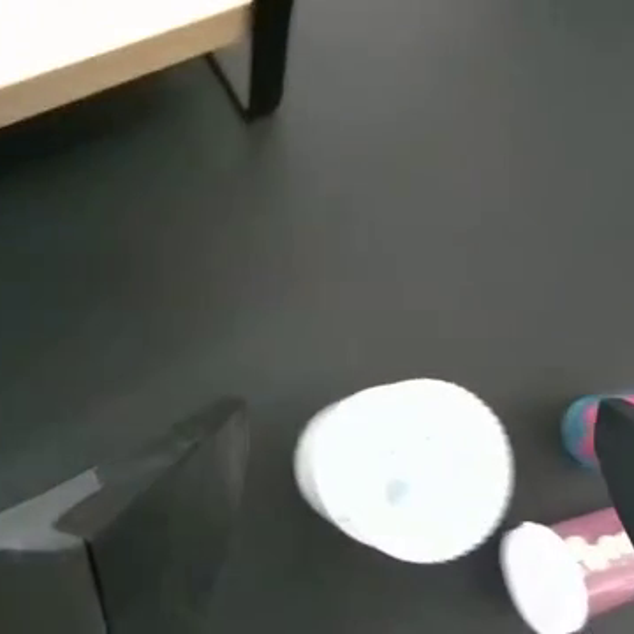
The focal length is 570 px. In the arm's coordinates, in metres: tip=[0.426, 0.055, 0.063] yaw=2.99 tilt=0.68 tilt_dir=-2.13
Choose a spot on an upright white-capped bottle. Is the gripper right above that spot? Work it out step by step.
Upright white-capped bottle: at (404, 474)
Spot straight below the gripper: (351, 438)
Offset right in the image ≈ -0.008 m (measured in the arm's xy plane; from this camera angle, the point appears right of the landing spot)
Offset up in the image ≈ -0.010 m
Image right, in the arm's axes = (cos(yaw), sin(yaw)) = (cos(2.99), sin(2.99)) = (-0.989, 0.151)
Image up, in the arm's axes = (-sin(yaw), cos(yaw)) = (-0.151, -0.989)
Move = offset right × image right + offset up × image up = -0.008 × (-0.989, 0.151) + (-0.010) × (-0.151, -0.989) = (0.009, 0.009) m
New position = tip + move = (0.426, 0.055) + (0.009, 0.009) = (0.435, 0.064) m
Distance to move = √(0.009² + 0.009²) = 0.013 m
Lined up (within 0.02 m)? 0.013 < 0.02, so yes
